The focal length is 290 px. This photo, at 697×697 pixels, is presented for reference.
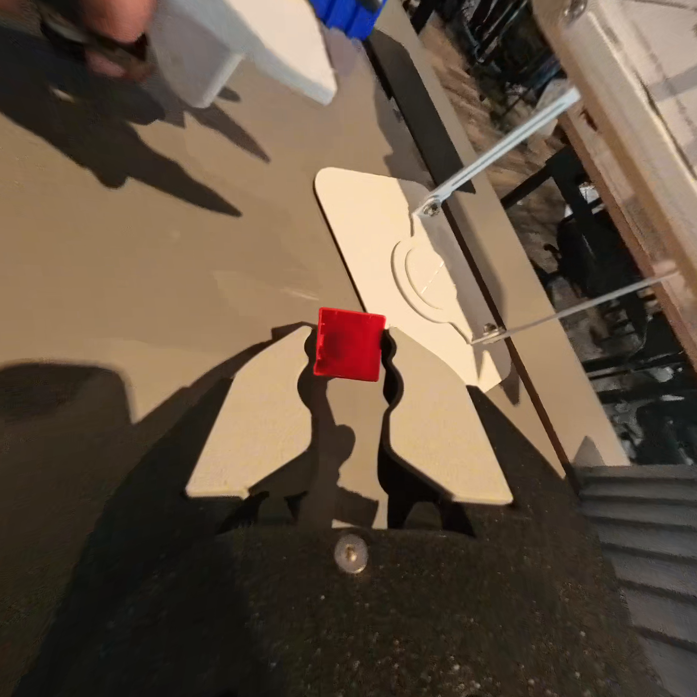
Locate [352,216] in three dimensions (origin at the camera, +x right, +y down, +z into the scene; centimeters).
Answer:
(0.3, -10.9, 24.3)

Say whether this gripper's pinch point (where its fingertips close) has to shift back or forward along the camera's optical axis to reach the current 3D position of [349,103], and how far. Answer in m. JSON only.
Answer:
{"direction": "forward", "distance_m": 0.156}

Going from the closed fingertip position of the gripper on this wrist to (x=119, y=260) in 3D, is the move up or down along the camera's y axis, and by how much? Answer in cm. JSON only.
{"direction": "up", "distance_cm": 3.4}

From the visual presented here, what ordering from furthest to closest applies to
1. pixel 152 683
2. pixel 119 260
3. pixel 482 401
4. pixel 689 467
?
pixel 689 467, pixel 119 260, pixel 482 401, pixel 152 683

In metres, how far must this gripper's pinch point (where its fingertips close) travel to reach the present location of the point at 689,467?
0.368

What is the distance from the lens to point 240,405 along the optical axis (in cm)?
8.4

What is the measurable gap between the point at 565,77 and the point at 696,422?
401.3cm

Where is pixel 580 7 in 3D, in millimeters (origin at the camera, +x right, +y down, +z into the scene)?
(136, -200, 171)

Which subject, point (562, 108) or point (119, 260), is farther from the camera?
point (562, 108)

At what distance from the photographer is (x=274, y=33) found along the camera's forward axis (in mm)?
91

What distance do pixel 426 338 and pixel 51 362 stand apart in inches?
8.81

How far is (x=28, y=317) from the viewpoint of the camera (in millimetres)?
118

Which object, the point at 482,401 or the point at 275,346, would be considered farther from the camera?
the point at 275,346

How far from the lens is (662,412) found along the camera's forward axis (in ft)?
5.061

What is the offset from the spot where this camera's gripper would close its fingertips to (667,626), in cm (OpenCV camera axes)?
(18.6, 17.2, 2.7)

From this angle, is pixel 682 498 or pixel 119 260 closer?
pixel 119 260

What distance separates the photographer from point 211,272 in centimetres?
16.5

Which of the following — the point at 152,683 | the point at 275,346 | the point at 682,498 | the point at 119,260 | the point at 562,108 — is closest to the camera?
the point at 152,683

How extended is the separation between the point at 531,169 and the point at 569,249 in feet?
8.260

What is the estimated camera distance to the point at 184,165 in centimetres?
17.7

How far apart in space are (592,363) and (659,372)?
96.6 centimetres

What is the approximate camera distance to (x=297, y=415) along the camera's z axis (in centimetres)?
8.1

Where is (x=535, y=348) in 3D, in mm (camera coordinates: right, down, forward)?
(228, 0, 357)

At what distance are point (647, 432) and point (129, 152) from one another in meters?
2.302

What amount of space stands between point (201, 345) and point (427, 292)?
0.183m

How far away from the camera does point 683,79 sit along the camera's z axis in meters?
0.163

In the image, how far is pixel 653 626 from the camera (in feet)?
0.574
